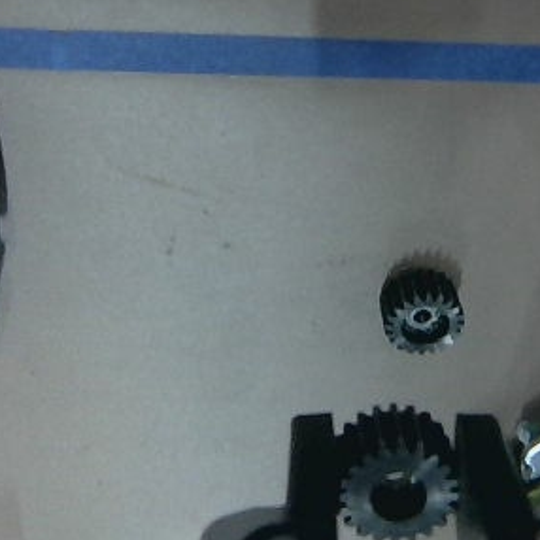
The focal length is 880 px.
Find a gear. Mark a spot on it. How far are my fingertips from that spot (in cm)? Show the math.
Where the fingertips would meet: pixel (393, 468), depth ≈ 16.0 cm
Gear: pixel (399, 486), depth ≈ 15.5 cm
Forward = object depth - fingertip depth = 15.5 - 16.0 = -0.5 cm
Right of the fingertips ≈ 0.1 cm
Down from the fingertips ≈ 0.1 cm
Total distance = √(forward² + right² + down²) = √((-0.5)² + 0.1² + 0.1²) = 0.5 cm
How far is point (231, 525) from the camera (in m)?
0.125
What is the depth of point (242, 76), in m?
0.203
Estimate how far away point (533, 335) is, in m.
0.254
